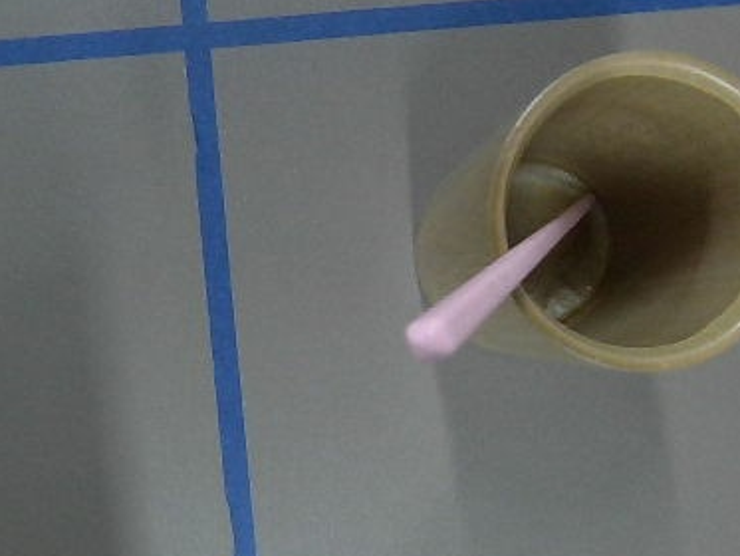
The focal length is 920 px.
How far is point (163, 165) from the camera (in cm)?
35.1
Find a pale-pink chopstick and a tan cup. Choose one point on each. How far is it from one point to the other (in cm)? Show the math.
Pale-pink chopstick: pixel (435, 336), depth ≈ 14.8 cm
Tan cup: pixel (677, 263), depth ≈ 28.6 cm
Gap in the image plane ≈ 9.6 cm
Depth gap = 28.6 − 14.8 = 13.8 cm
Total distance = √(gap in the image plane² + depth gap²) = √(9.6² + 13.8²) = 16.8 cm
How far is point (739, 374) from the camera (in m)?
0.36
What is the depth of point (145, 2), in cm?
34.9
